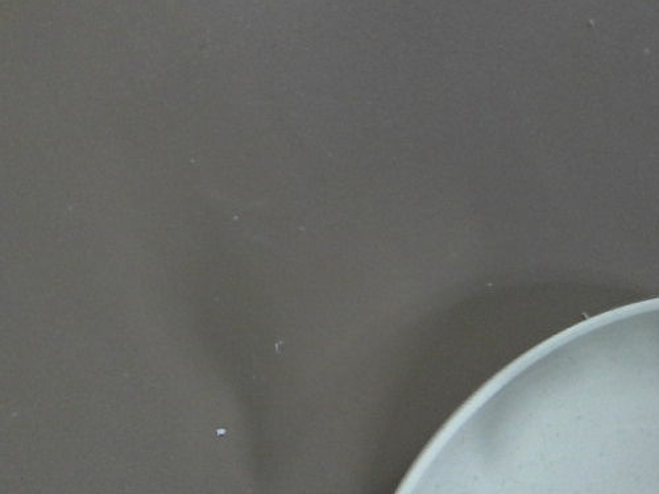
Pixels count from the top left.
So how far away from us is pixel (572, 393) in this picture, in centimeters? 17.6
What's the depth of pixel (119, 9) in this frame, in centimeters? 16.9
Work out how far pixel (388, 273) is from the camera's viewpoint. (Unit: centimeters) 18.1
